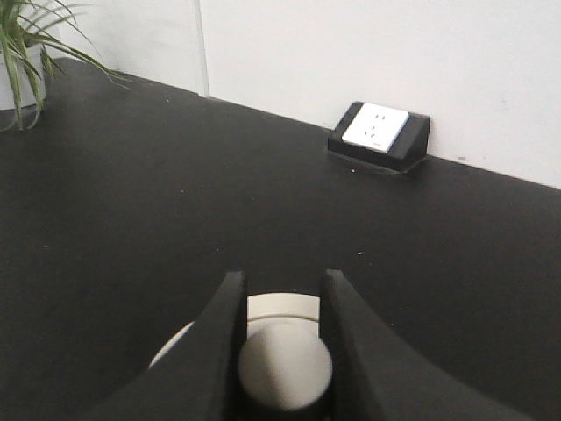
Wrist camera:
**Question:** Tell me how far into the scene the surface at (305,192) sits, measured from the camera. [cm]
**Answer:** 64.5 centimeters

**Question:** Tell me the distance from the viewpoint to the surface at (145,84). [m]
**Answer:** 1.174 meters

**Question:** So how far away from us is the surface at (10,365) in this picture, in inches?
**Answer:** 15.5 inches

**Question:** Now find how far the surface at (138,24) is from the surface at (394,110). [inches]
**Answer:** 30.1 inches

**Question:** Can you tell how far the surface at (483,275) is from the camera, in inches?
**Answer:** 18.8 inches

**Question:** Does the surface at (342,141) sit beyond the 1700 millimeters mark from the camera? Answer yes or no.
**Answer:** no

